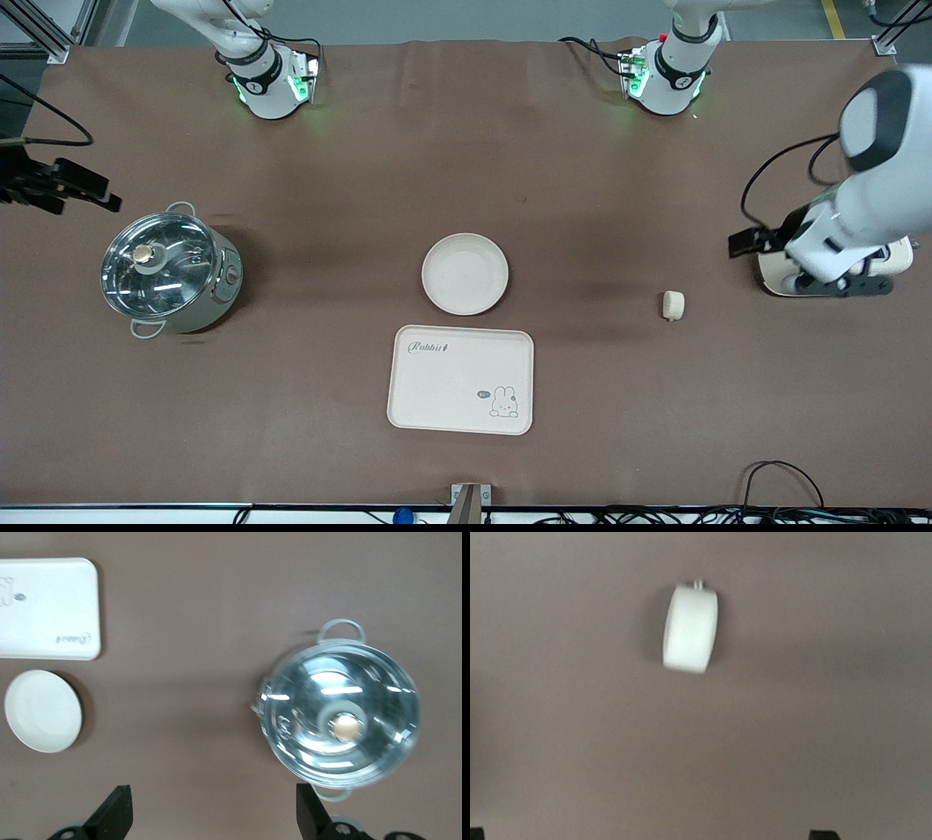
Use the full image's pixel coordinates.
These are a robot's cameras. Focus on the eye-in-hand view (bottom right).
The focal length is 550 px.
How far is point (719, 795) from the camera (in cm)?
48.0
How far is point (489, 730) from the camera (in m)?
0.461
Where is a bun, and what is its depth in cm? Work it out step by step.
Location: (690, 627)
Endpoints: (684, 670), (698, 581)
Apparent span = sqrt((698 - 684)^2 + (670 - 581)^2) = 90 px
Physical span ≈ 7.0 cm
Depth = focal length * physical span / apparent span = 550 * 7.0 / 90 = 42.8 cm
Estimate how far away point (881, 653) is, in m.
0.446
